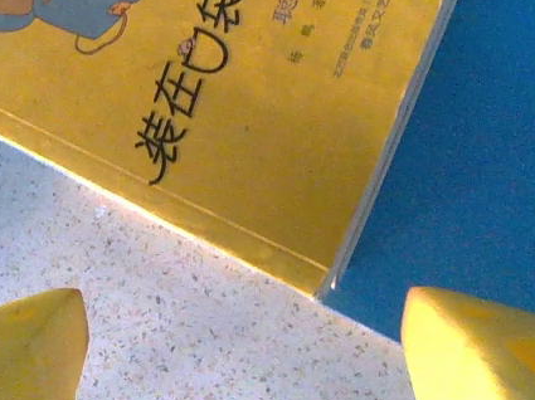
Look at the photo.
Should the yellow cover at pixel x=204, y=47 go down or up in the frame in order to reach the blue board at pixel x=506, y=204?
[A] up
[B] down
Answer: [B] down
The yellow cover at pixel x=204, y=47 is the target. Which way does the blue board at pixel x=506, y=204 have to move in the image to reach it, right or left?
[A] left
[B] right
Answer: [A] left
